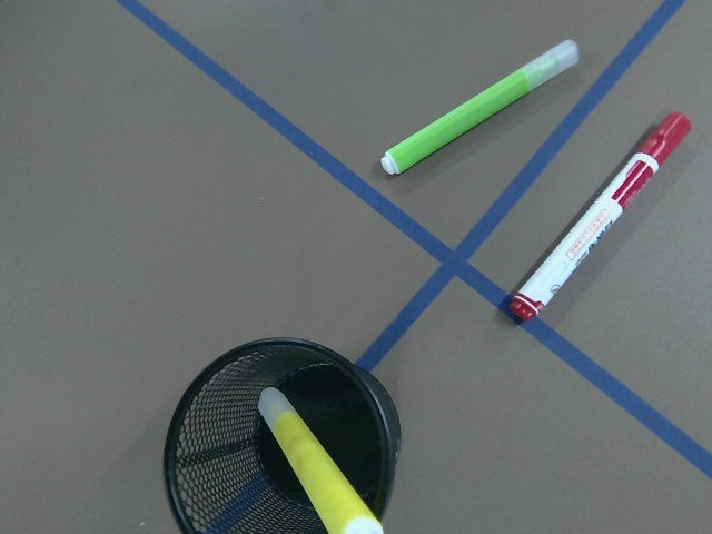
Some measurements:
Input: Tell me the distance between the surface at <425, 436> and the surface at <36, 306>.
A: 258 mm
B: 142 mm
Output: A
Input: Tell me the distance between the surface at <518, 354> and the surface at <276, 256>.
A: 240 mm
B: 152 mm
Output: B
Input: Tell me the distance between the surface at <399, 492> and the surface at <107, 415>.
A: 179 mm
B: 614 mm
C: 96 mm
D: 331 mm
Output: A
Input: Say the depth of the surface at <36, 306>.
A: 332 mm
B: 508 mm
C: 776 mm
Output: A
